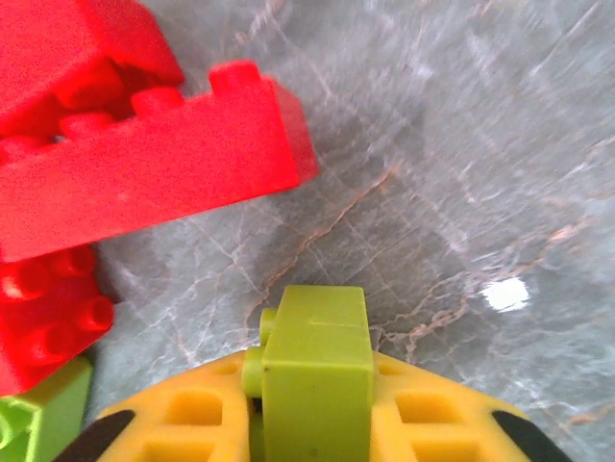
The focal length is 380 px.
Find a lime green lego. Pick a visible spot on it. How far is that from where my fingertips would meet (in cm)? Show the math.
Where the fingertips would meet: at (313, 369), depth ≈ 9.3 cm
Lime green lego: at (310, 368), depth ≈ 6.2 cm
Ahead = object depth − fingertip depth = 6.2 − 9.3 = -3.1 cm
Right of the fingertips ≈ 0.0 cm
Down from the fingertips ≈ -1.2 cm
Distance = √(ahead² + right² + down²) = √((-3.1)² + 0.0² + (-1.2)²) = 3.3 cm
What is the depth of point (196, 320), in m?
0.109
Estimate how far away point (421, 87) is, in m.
0.088
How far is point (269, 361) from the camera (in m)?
0.063
